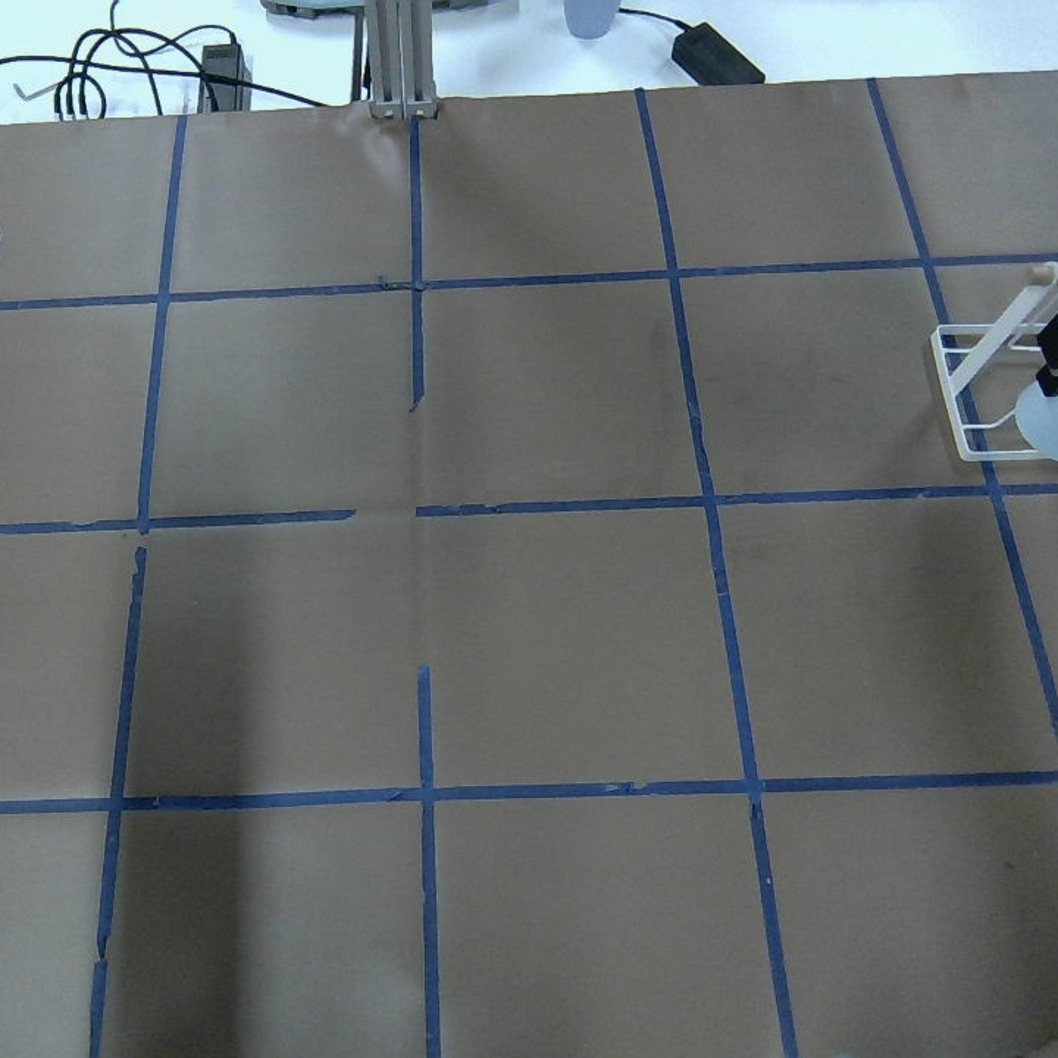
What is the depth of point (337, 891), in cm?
76.0
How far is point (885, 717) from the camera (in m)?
0.794
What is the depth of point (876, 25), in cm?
119.8
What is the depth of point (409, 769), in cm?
79.4
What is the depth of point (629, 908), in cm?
74.5
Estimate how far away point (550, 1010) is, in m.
0.717
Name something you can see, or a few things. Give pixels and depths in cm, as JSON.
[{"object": "blue cup on desk", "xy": [589, 19], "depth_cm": 118.8}, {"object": "aluminium frame post", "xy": [401, 65], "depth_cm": 100.3}, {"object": "black cable bundle", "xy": [100, 50], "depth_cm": 123.0}]
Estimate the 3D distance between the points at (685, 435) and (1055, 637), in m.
0.327
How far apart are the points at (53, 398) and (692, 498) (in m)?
0.583
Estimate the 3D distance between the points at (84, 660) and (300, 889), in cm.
25.9
